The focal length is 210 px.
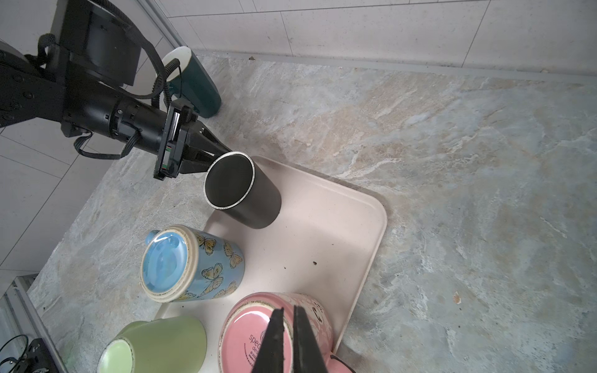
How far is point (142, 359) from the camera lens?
0.771 feet

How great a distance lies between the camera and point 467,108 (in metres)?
0.304

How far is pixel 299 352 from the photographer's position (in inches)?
2.62

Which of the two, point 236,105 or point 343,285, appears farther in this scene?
point 236,105

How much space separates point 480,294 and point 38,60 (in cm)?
51.4

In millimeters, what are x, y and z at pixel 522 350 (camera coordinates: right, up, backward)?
(236, -139, -209)

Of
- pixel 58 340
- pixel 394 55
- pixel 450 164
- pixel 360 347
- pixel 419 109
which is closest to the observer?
pixel 360 347

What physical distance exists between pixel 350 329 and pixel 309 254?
0.100m

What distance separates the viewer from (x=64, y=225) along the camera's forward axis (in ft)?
1.882

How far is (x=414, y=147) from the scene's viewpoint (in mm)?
311

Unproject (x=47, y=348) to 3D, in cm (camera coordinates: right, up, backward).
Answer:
(-47.9, -27.3, -41.2)

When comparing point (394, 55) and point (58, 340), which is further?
point (58, 340)

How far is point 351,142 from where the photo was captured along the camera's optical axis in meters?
0.348

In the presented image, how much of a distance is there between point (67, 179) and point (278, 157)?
58.4 centimetres

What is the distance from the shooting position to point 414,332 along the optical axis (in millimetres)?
240

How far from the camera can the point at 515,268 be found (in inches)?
9.07

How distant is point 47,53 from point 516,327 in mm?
541

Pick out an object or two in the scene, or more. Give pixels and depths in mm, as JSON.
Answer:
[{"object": "pink mug", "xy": [252, 333], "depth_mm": 185}, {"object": "teal mug", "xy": [196, 87], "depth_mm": 416}]
